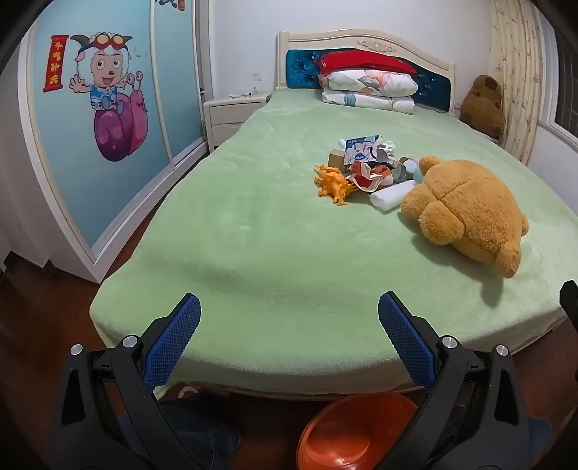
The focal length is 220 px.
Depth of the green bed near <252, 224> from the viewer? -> Its depth is about 27.7 centimeters.
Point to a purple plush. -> I can't answer that: there isn't a purple plush in the photo.
